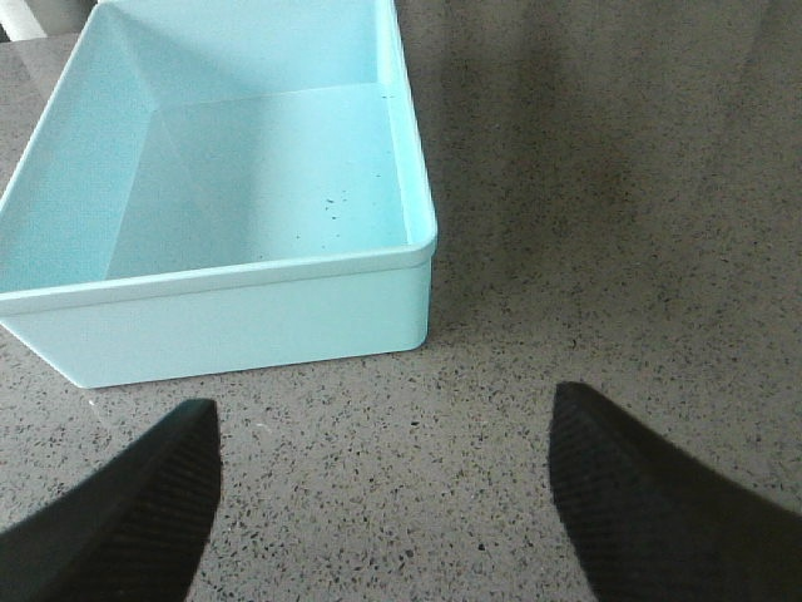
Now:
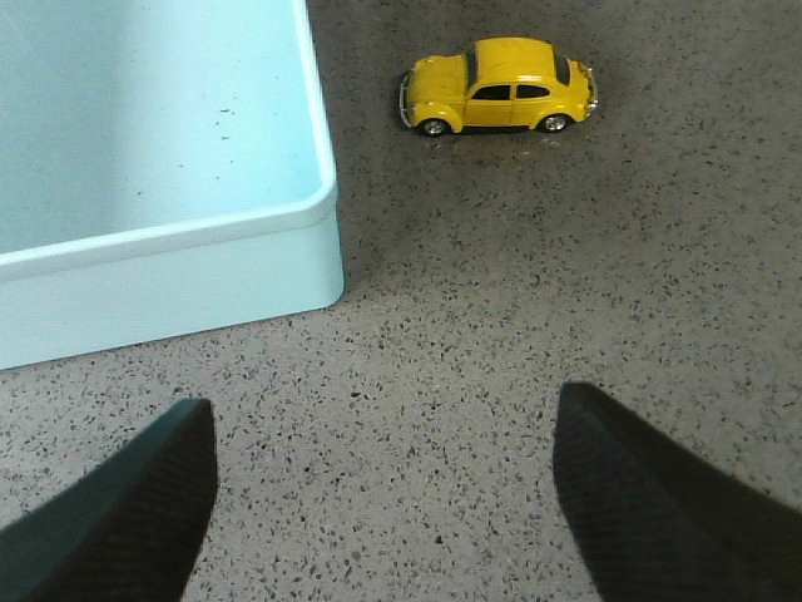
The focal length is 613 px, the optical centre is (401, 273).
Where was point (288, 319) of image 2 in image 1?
[362, 359]
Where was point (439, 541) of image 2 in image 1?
[481, 548]
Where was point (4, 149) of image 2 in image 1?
[148, 219]
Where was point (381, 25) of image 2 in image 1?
[451, 144]
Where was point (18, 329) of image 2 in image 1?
[159, 340]
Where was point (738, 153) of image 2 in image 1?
[751, 255]
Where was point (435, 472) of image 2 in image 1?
[480, 491]
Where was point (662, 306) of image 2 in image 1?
[682, 372]
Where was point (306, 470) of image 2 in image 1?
[370, 481]
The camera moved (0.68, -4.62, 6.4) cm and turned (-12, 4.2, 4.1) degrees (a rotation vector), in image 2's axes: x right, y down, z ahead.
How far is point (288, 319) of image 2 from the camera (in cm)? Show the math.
Match in image 1: (362, 359)
Lens distortion: small
Without the rotation = (362, 359) rotated by (12, -4.2, -4.1) degrees = (319, 234)
Disparity in y = 234 - 319 = -85 px
Pixels from centre = 234 - 273 = -39 px
Depth = (focal length × move down - pixels from centre × move ahead) / disparity = (613 × (-4.62) - (-39) × 6.4) / (-85) = (-2832.06 - (-249.6)) / (-85) = -2582.46 / (-85) = 30.4 cm
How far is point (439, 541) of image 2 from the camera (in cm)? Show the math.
Match in image 1: (481, 548)
Lens distortion: small
Without the rotation = (481, 548) rotated by (12, -4.2, -4.1) degrees = (445, 399)
Disparity in y = 399 - 541 = -142 px
Pixels from centre = 399 - 273 = 126 px
Depth = (focal length × move down - pixels from centre × move ahead) / disparity = (613 × (-4.62) - 126 × 6.4) / (-142) = (-2832.06 - 806.4) / (-142) = -3638.46 / (-142) = 25.6 cm
